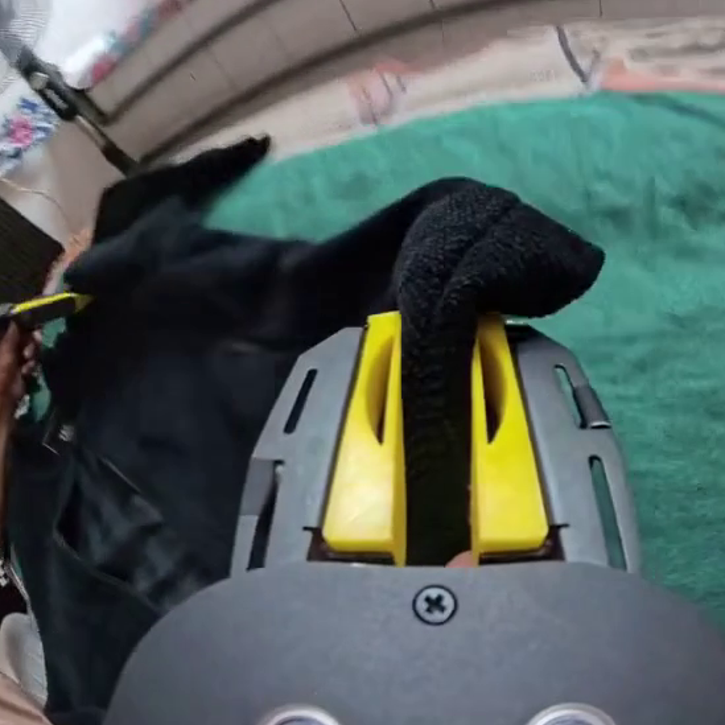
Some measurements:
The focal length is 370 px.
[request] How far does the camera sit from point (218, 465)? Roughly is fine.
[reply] 29 centimetres
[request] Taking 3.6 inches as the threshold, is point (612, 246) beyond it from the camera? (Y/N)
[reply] Y
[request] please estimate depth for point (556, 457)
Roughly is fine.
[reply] 7 centimetres
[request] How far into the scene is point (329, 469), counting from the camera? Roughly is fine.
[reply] 8 centimetres
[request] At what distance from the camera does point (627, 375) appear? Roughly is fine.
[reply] 18 centimetres
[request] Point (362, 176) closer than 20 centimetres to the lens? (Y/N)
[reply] N
